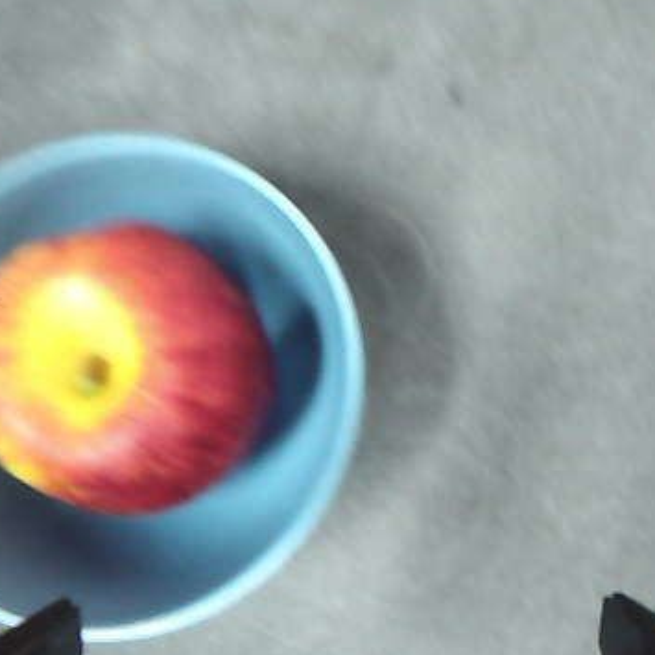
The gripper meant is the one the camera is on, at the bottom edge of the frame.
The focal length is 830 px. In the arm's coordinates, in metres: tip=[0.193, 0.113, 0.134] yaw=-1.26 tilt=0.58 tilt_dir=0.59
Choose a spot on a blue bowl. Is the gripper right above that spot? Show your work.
Blue bowl: pixel (292, 334)
Going straight down, the gripper lands at: (413, 604)
Error right in the image ~ -0.032 m
Error up in the image ~ 0.076 m
Image right, in the arm's axes = (cos(yaw), sin(yaw)) = (cos(-1.26), sin(-1.26)) = (0.306, -0.952)
Image up, in the arm's axes = (-sin(yaw), cos(yaw)) = (0.952, 0.306)
Move = error right * image right + error up * image up = -0.032 * (0.306, -0.952) + 0.076 * (0.952, 0.306) = (0.063, 0.054) m
Goal = tip + move = (0.193, 0.113) + (0.063, 0.054) = (0.256, 0.167) m
Length of the move = sqrt(0.063**2 + 0.054**2) = 0.083 m
Lined up (within 0.02 m)? 0.083 >= 0.02, so no
